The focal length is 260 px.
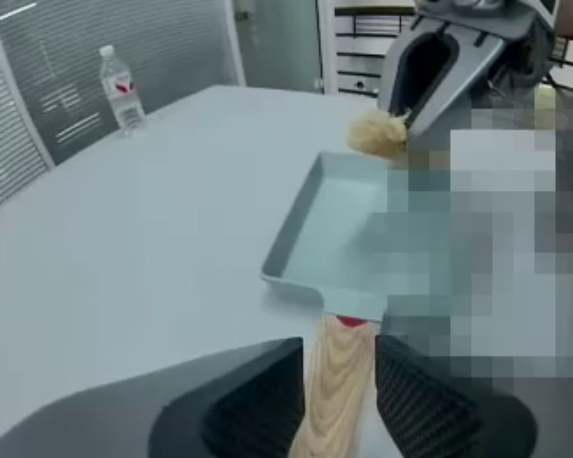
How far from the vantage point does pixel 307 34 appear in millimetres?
1646

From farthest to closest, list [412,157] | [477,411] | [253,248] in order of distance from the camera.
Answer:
[253,248] > [412,157] > [477,411]

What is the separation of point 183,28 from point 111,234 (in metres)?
1.13

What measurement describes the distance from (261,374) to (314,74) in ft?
7.13

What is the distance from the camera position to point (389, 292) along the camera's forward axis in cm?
20.9

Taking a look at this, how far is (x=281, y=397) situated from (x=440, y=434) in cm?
5.9

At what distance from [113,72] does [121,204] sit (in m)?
0.35

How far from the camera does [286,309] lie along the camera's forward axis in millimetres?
223

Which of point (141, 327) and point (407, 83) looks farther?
point (141, 327)

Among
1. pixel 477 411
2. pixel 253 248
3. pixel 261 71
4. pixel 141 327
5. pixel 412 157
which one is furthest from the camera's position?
pixel 261 71

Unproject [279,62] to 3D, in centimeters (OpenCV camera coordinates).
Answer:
(-9.2, -124.2, 178.5)

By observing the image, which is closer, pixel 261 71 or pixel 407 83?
pixel 407 83

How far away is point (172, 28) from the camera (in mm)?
960

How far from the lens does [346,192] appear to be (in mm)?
310

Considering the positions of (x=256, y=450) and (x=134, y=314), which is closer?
(x=256, y=450)

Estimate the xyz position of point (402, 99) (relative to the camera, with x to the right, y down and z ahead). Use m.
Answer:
(0.090, -0.105, 0.183)

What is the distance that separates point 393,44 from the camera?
0.18m

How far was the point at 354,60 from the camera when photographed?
1784 mm

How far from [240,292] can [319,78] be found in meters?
2.07

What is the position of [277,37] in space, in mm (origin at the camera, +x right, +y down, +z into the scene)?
(-114, -1375, 1663)

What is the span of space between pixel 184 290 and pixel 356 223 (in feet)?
0.61

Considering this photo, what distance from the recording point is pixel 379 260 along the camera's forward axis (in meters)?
0.23

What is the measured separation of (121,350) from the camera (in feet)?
0.71
